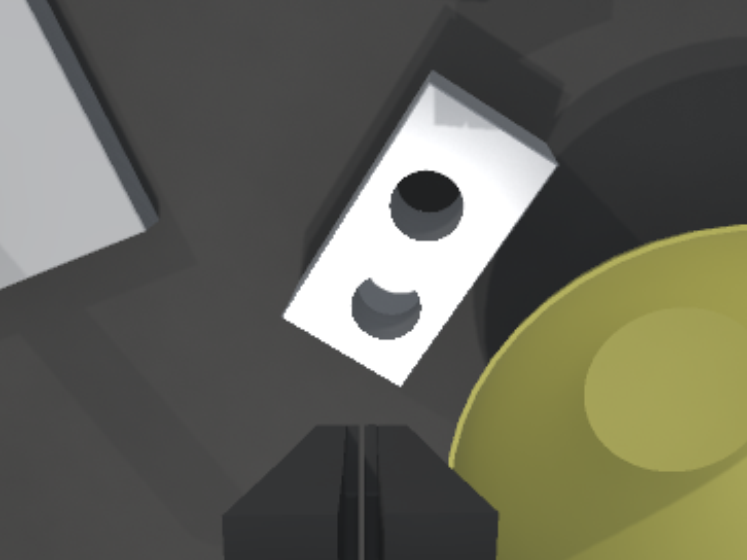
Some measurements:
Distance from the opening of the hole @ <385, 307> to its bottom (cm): 1.9
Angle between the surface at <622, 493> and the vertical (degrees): 46
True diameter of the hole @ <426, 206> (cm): 2.1
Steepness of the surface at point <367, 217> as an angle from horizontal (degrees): 0
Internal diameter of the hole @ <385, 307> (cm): 2.1
